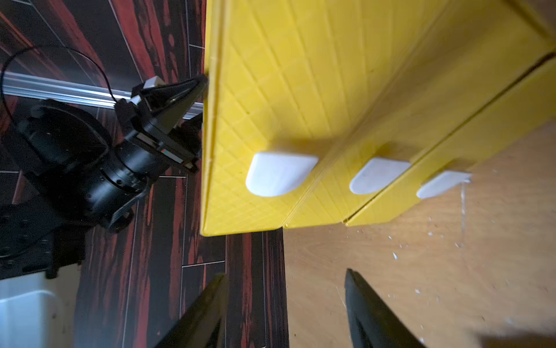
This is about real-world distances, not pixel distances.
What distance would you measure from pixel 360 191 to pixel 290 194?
0.053 metres

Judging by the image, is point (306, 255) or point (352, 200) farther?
point (306, 255)

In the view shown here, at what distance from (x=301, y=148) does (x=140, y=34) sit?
0.445m

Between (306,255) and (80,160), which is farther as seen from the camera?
(306,255)

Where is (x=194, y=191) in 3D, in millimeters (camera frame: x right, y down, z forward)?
(-248, 51, 555)

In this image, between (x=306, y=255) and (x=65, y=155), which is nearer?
(x=65, y=155)

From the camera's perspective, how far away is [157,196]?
0.519 meters

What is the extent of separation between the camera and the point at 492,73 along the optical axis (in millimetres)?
93

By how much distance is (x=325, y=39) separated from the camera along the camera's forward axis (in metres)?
0.062

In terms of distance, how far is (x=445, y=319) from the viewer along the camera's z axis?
0.192 m

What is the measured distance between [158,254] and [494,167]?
0.633 m

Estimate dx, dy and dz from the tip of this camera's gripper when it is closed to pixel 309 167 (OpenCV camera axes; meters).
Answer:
(0.014, -0.053, 0.008)

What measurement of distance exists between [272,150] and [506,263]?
0.682 ft

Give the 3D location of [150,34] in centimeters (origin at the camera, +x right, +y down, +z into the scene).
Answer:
(-24.8, -24.4, 36.7)

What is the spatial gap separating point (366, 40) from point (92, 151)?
1.018ft

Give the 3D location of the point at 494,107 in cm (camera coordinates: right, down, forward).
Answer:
(12.3, -3.5, 11.2)

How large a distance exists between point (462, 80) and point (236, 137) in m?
0.109

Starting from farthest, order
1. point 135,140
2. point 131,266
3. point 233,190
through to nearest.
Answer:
point 131,266
point 135,140
point 233,190

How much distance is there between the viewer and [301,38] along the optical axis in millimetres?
60

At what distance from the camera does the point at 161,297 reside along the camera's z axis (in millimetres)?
488

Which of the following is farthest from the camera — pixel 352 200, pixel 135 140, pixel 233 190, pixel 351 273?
pixel 135 140

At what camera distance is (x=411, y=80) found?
0.275ft

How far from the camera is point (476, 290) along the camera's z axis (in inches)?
6.74

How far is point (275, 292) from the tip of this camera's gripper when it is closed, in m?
0.572

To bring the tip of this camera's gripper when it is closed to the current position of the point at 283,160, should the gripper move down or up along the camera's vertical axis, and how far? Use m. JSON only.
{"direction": "up", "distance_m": 0.056}

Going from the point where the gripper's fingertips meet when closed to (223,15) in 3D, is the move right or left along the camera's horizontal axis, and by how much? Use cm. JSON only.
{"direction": "left", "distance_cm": 1.7}

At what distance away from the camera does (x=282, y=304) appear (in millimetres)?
588
